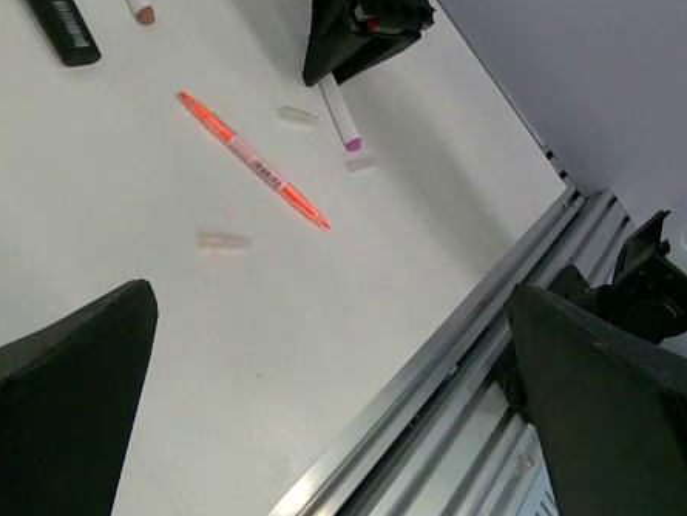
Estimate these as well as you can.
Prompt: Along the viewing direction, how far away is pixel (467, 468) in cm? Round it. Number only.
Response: 43

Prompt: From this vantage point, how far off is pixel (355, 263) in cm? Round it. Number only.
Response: 44

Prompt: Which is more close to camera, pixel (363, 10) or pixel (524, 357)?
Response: pixel (524, 357)

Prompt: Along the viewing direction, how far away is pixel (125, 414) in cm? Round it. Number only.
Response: 13

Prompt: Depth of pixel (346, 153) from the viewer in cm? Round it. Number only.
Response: 48

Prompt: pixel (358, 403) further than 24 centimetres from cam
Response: Yes.

